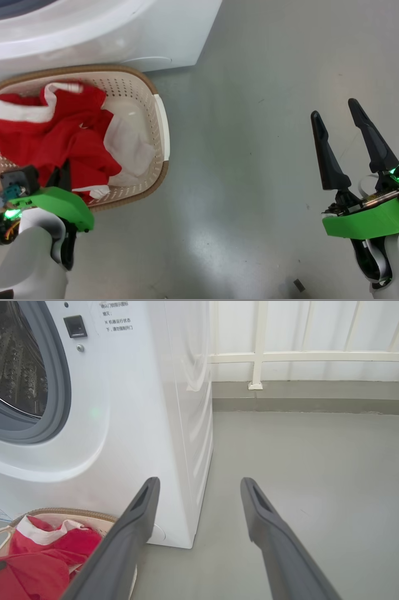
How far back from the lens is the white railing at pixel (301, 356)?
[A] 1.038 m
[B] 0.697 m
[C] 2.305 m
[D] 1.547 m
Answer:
[A]
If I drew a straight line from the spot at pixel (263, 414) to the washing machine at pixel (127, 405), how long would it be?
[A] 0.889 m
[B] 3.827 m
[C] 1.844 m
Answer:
[A]
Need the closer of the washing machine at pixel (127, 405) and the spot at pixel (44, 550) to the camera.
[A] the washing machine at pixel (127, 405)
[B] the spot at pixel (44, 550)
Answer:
[A]
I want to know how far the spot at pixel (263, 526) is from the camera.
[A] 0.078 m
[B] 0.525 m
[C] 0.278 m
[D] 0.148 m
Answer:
[A]
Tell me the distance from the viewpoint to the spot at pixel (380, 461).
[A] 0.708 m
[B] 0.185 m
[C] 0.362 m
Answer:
[A]
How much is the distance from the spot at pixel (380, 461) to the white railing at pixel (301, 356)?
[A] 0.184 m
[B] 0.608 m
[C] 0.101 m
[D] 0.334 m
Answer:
[B]
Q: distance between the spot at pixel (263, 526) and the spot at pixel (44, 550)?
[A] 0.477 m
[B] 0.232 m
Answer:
[A]
